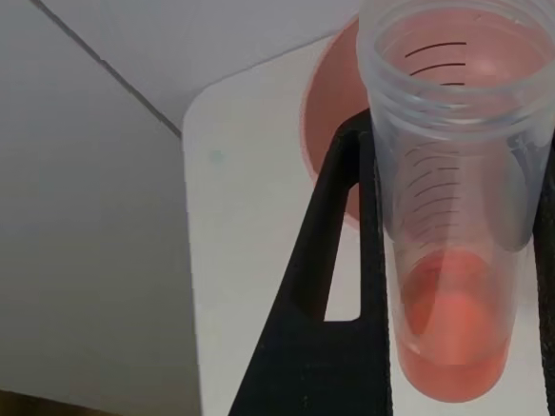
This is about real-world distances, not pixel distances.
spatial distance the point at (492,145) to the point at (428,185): 0.5 inches
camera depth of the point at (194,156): 15.9 inches
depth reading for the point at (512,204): 4.1 inches
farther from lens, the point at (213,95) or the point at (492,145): the point at (213,95)
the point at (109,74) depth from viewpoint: 15.5 inches
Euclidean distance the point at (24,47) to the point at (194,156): 4.4 inches
